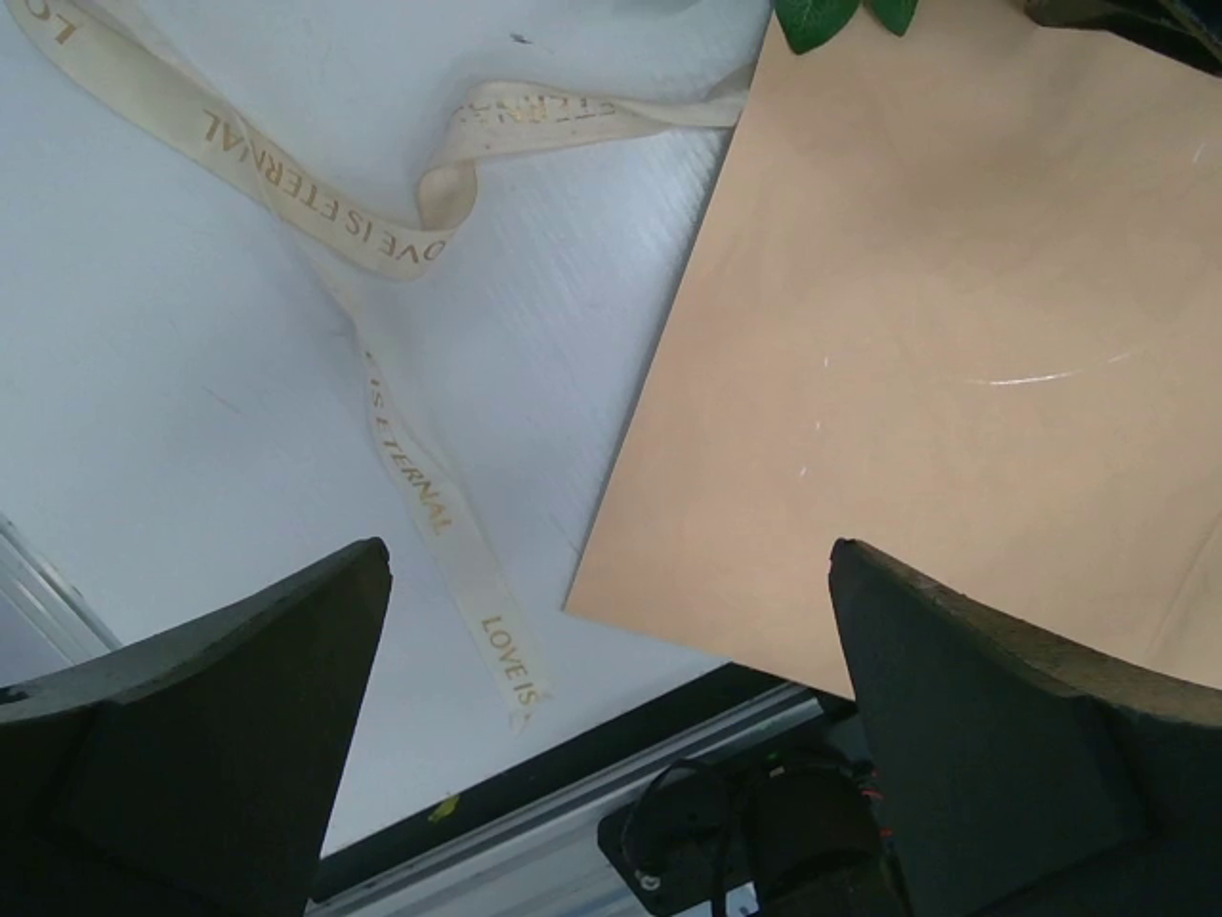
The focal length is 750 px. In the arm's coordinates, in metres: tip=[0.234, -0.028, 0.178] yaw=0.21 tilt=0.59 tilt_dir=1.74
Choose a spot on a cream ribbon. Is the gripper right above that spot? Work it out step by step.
Cream ribbon: pixel (111, 52)
Going straight down, the gripper lands at: (605, 390)
Offset right in the picture ≈ -0.166 m
Offset up in the picture ≈ 0.122 m
Picture right, in the arm's axes = (cos(yaw), sin(yaw)) = (cos(0.21), sin(0.21)) = (0.978, 0.208)
Picture up, in the arm's axes = (-sin(yaw), cos(yaw)) = (-0.208, 0.978)
Move = offset right · picture right + offset up · picture up = -0.166 · (0.978, 0.208) + 0.122 · (-0.208, 0.978) = (-0.188, 0.085) m
Goal = tip + move = (0.234, -0.028) + (-0.188, 0.085) = (0.046, 0.057) m
Length of the move = √((-0.188)² + 0.085²) = 0.206 m
Lined up (within 0.02 m)? 0.206 ≥ 0.02, so no
